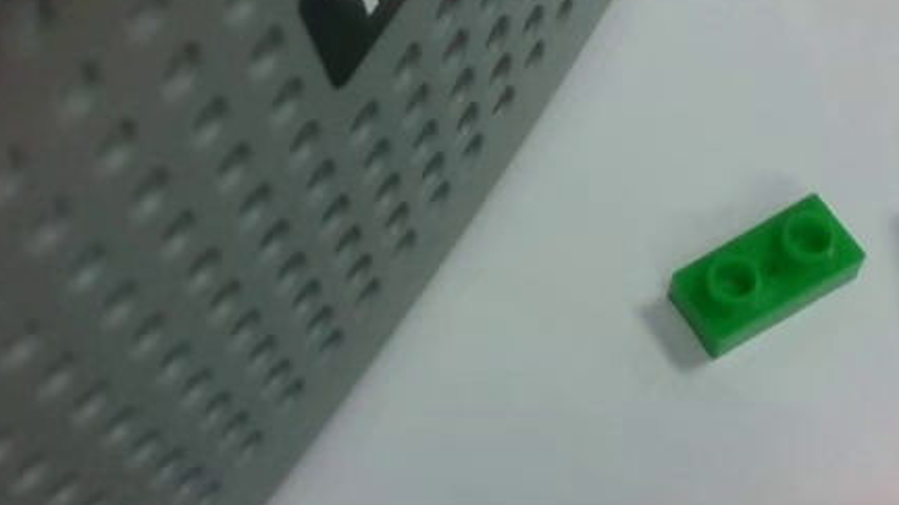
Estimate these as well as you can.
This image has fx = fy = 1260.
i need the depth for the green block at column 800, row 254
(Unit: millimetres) Looks like 228mm.
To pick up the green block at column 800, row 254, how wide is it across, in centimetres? Maybe 1.7cm.
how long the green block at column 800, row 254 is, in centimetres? That's around 3.2cm.
